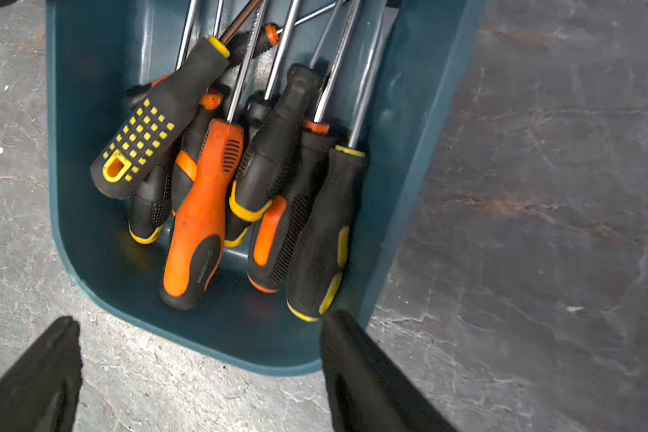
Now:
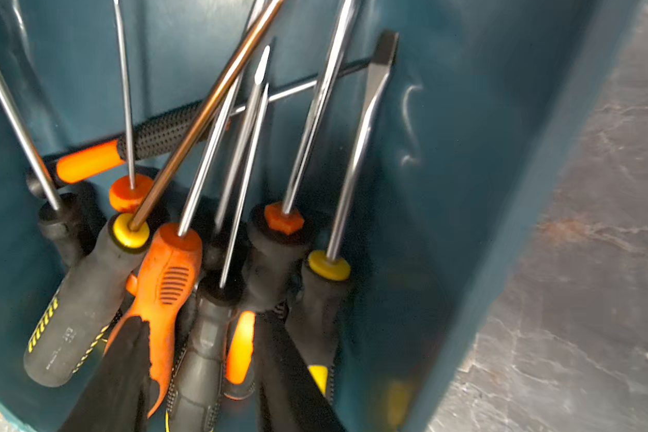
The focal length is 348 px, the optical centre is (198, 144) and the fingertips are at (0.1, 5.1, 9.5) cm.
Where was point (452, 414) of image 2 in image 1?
[408, 357]
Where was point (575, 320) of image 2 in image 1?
[509, 279]
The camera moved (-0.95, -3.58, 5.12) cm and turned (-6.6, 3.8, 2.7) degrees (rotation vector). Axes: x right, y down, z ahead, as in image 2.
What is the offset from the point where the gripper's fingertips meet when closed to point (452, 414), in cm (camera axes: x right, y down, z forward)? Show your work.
In image 1: (408, 357)
Lens distortion: small
Without the rotation = (408, 357) rotated by (6.6, -3.8, -2.7) degrees = (375, 291)
Parallax in y = 291 − 414 = -123 px
Pixels from centre = 291 − 144 = 147 px
Depth = (focal length × move down − pixels from centre × move ahead) ÷ parallax = (348 × (-3.58) − 147 × 5.12) ÷ (-123) = (-1245.84 − 752.64) ÷ (-123) = -1998.48 ÷ (-123) = 16.2 cm
Right of the camera ≈ 11.8 cm
Down from the camera ≈ 11.7 cm
Offset = (right, down, depth) − fingertips = (11.8, 11.7, 16.2) − (0.1, 5.1, 9.5) = (11.7, 6.6, 6.7) cm
Is that point where the fingertips would close? no
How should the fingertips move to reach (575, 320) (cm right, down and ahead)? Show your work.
In image 1: (509, 279)
Lens distortion: small
Without the rotation = (509, 279) rotated by (6.6, -3.8, -2.7) degrees = (465, 216)
Parallax in x = 465 − 575 = -110 px
Pixels from centre = 465 − 198 = 267 px
Depth = (focal length × move right − pixels from centre × move ahead) ÷ parallax = (348 × (-0.95) − 267 × 5.12) ÷ (-110) = (-330.6 − 1367.04) ÷ (-110) = -1697.64 ÷ (-110) = 15.4 cm
Right of the camera ≈ 16.8 cm
Down from the camera ≈ 7.3 cm
Offset = (right, down, depth) − fingertips = (16.8, 7.3, 15.4) − (0.1, 5.1, 9.5) = (16.7, 2.2, 5.9) cm
Is that point where the fingertips would close? no
